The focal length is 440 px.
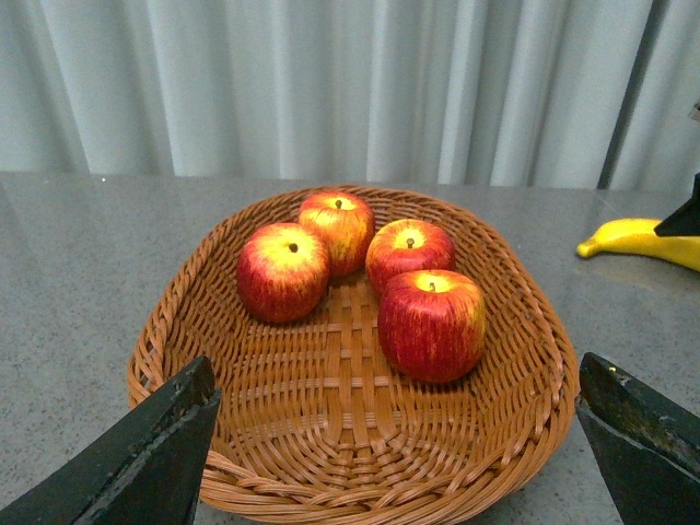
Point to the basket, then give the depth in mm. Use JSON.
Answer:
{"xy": [273, 436], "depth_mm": 244}

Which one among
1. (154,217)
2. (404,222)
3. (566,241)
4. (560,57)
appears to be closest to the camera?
(404,222)

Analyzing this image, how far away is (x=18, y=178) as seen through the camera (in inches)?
26.22

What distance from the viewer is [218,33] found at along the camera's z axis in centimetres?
59.6

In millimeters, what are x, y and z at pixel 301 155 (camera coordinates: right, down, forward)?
(-73, -170, 658)

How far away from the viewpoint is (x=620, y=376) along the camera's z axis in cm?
8.7

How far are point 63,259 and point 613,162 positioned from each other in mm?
730

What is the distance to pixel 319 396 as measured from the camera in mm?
273

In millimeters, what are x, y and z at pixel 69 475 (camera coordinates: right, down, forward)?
(-42, 31, 64)

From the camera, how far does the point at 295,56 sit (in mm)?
584

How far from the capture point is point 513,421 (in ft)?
0.73

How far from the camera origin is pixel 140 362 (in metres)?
0.22

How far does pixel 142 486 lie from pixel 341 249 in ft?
0.95

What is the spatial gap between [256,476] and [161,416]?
107 millimetres

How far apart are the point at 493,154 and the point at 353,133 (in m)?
0.21

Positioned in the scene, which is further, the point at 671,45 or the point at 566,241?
the point at 671,45

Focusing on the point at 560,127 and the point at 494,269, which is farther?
the point at 560,127

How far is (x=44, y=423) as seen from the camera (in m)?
0.27
